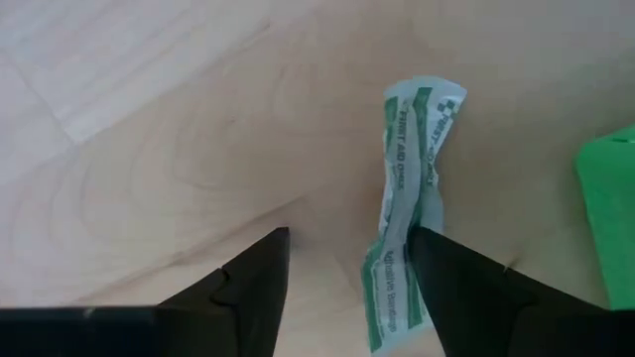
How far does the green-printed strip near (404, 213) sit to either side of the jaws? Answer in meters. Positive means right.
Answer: 0.015
